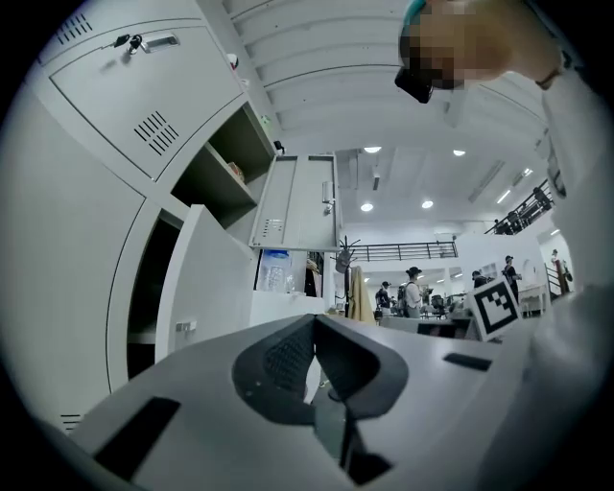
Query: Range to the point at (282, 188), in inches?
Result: Roughly 19.3 in
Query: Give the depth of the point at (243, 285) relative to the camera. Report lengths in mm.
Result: Roughly 331 mm
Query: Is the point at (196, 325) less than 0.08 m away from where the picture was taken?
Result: No
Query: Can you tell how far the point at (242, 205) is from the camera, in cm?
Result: Roughly 51.7 cm
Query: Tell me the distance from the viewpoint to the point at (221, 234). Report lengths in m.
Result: Roughly 0.219 m
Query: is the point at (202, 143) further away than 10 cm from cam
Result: Yes
